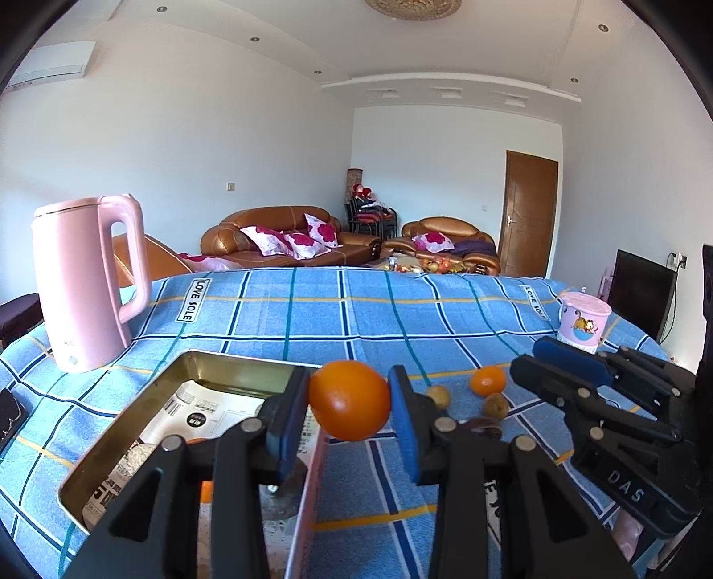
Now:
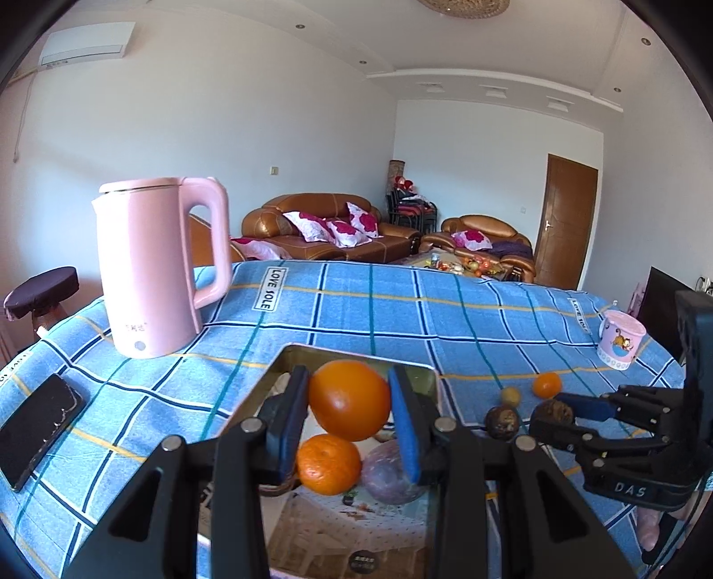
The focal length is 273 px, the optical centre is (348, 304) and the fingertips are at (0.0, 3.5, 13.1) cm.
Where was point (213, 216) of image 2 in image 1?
[129, 232]
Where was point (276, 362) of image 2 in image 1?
[170, 370]
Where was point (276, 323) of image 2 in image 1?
[194, 333]
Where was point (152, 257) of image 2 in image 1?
[77, 274]
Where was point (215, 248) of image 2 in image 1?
[133, 263]
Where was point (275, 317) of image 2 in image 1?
[194, 327]
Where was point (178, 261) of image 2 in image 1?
[101, 277]
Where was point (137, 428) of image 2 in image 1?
[61, 434]
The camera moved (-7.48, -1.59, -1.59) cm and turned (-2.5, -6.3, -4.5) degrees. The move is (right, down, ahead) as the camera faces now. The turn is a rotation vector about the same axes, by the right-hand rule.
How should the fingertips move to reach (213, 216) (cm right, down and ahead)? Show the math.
Same point in image 1: (129, 232)
Lens distortion: too large to triangulate
Estimated depth ≈ 28.9 cm
Right of the camera ≈ -16.3 cm
Down from the camera ≈ -10.7 cm
From the fingertips = (right, down, depth) - fingertips = (-16.3, -10.7, 28.9) - (0.0, 3.5, 13.1) = (-16.3, -14.2, 15.8) cm
Between the fingers? no
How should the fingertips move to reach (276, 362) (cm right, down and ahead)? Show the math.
Same point in image 1: (170, 370)
Lens distortion: too large to triangulate
Estimated depth ≈ 24.0 cm
Right of the camera ≈ -6.6 cm
Down from the camera ≈ 5.3 cm
From the fingertips = (right, down, depth) - fingertips = (-6.6, 5.3, 24.0) - (0.0, 3.5, 13.1) = (-6.6, 1.8, 10.9) cm
Between the fingers? no
